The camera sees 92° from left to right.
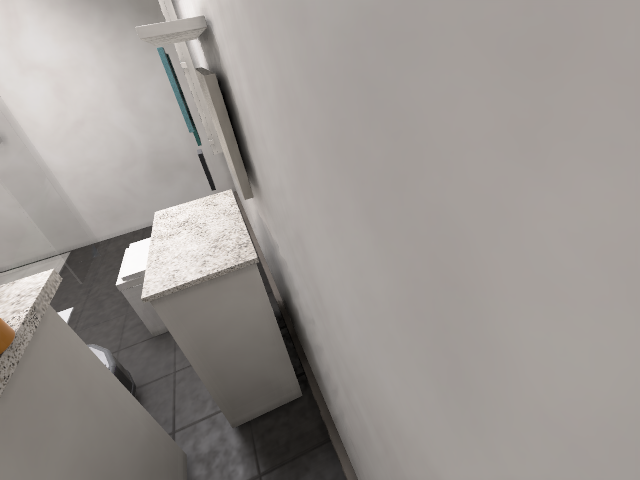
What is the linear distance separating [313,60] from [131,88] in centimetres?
279.5

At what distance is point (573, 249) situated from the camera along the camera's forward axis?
0.260 feet

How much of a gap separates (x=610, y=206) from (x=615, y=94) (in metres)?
0.023

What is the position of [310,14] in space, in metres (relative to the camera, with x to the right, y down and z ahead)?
(-0.005, -0.128, 0.176)

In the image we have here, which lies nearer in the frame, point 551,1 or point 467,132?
point 551,1

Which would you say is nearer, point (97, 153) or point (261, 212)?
point (261, 212)

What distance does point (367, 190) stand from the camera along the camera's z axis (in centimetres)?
18.4

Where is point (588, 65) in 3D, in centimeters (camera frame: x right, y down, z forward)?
(5.5, -3.6, 6.3)

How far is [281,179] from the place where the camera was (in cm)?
44.6

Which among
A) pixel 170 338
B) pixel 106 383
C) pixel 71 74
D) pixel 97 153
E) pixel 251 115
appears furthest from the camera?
pixel 97 153

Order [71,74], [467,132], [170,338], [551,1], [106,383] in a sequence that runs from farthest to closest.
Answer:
1. [71,74]
2. [170,338]
3. [106,383]
4. [467,132]
5. [551,1]

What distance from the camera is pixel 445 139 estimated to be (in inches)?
4.29

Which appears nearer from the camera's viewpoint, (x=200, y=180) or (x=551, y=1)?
(x=551, y=1)

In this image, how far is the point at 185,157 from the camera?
2.727 meters

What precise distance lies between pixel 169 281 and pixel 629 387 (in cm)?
92.8

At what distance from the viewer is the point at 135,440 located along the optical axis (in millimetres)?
882

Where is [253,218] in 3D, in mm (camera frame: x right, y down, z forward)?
(-353, -114, 1651)

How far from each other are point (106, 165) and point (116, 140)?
0.228m

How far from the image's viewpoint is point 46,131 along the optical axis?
230.1 cm

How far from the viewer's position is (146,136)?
254.6 centimetres

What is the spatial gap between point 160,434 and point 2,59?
2608 mm

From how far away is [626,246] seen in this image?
0.068 meters

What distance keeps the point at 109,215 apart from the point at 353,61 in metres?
3.181
